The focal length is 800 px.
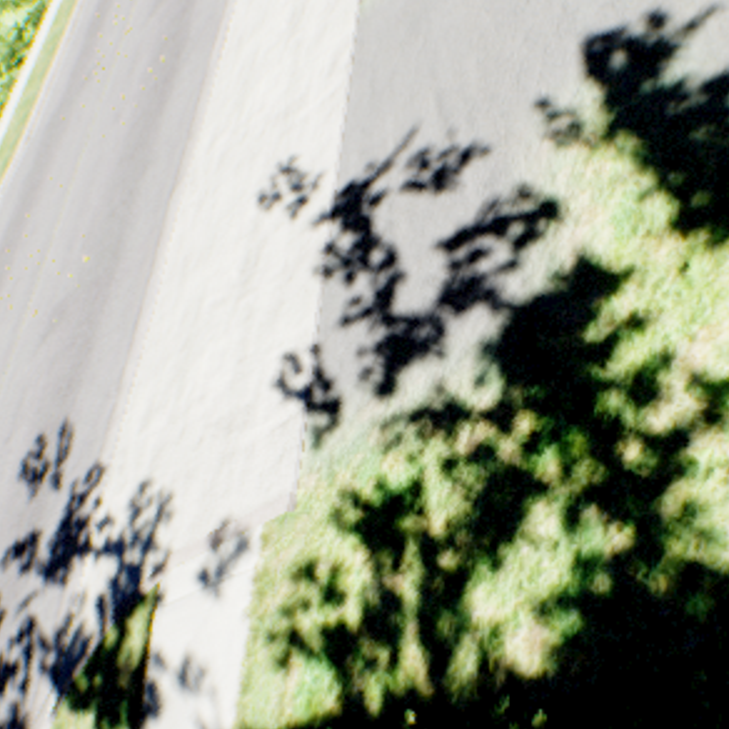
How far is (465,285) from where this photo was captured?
6066mm

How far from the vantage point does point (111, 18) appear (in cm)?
2075

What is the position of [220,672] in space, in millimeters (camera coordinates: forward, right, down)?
(5988, -1030, 2313)

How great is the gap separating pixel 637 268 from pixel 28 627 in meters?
7.53

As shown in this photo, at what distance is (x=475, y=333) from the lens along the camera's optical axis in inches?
225

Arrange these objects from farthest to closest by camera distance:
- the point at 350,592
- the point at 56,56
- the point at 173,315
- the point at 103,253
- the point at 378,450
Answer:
the point at 56,56
the point at 103,253
the point at 173,315
the point at 378,450
the point at 350,592

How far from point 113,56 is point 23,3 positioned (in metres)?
11.4

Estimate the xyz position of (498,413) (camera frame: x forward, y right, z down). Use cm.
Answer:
(519, 90, 34)

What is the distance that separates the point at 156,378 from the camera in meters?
9.44

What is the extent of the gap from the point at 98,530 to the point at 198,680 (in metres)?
3.07

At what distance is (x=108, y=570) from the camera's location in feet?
26.8

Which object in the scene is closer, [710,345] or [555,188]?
[710,345]

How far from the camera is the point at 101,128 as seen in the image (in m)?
16.6

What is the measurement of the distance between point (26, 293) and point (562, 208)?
12.0 m

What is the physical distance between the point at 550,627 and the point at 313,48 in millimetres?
8328

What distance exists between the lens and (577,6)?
663 centimetres

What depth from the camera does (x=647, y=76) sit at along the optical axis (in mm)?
5594

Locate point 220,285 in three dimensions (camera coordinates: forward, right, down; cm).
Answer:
(918, -148, -80)

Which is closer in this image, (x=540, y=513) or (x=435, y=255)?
(x=540, y=513)

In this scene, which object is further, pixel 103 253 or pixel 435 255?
pixel 103 253

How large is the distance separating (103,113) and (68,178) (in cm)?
145

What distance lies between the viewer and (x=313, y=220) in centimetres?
838

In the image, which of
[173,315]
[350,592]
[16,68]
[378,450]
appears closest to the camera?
[350,592]
